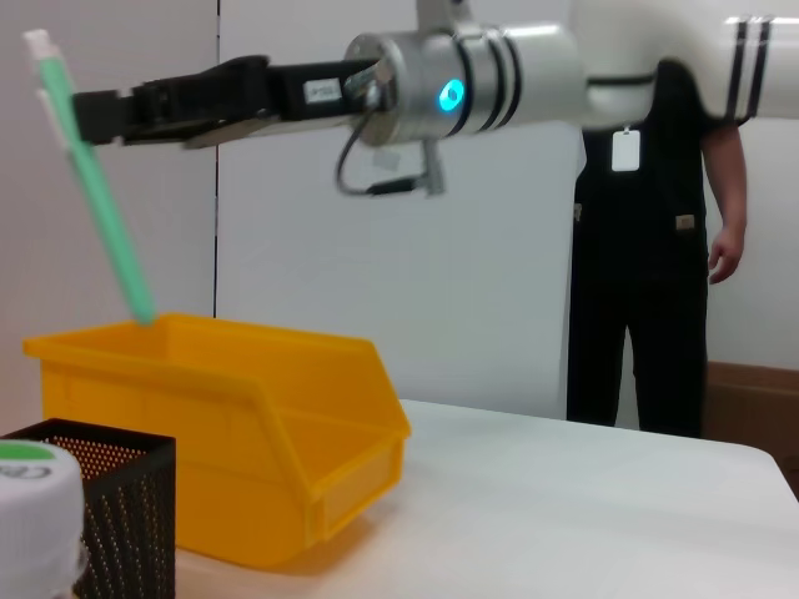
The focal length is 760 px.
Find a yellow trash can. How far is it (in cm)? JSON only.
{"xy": [226, 389], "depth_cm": 43.2}
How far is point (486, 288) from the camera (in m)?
0.822
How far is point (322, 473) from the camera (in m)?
0.547
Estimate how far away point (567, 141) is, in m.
0.781
